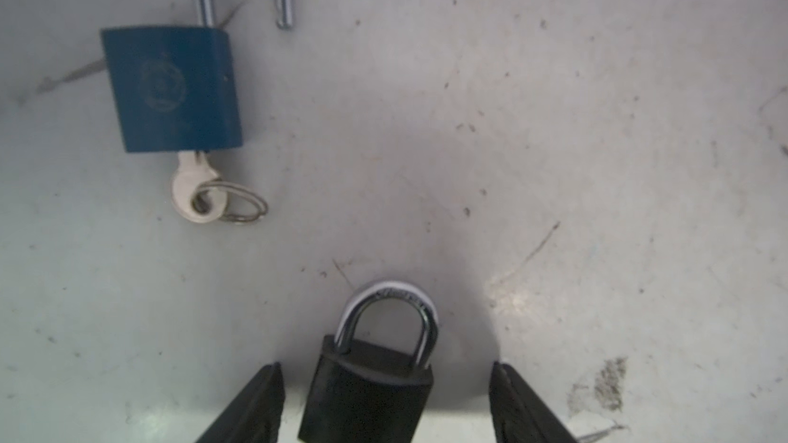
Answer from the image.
Operator: Pick up or down. In the frame, which way is the black padlock near (371, 385) from the blue padlock near (169, 63)?
(1) up
(2) down
Robot: (2)
Operator: which way sideways does the blue padlock near (169, 63) need to go in the picture to line up with the gripper?
(1) right
(2) left
Robot: (1)
Operator: To drag the blue padlock near (169, 63) across to the steel shackle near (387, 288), does it go up or down in the image?
(1) down
(2) up
Robot: (1)
